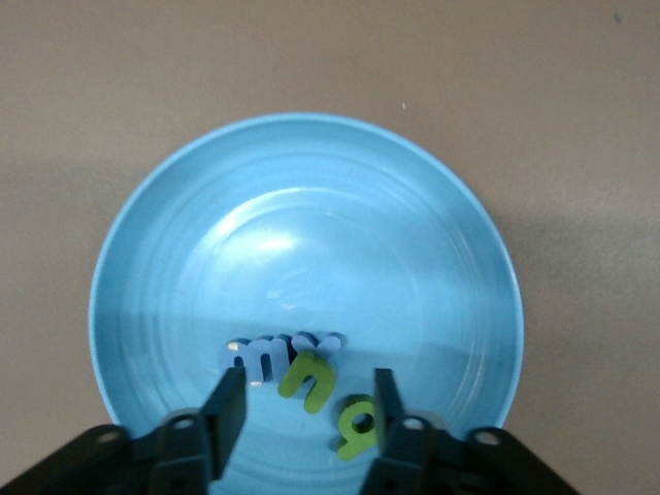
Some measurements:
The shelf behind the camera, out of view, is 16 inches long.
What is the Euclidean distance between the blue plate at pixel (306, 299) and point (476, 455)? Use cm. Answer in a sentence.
The distance separating the blue plate at pixel (306, 299) and point (476, 455) is roughly 11.5 cm.
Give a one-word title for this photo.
Letters
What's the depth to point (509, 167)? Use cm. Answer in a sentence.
The camera sees point (509, 167) at a depth of 19.6 cm.
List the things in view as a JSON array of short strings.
["blue plate", "blue letters", "green letters", "black gripper fingers", "brown surface"]
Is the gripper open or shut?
The gripper is open, with a gap between its two fingers.
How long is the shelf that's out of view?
The shelf is 16 inches long.
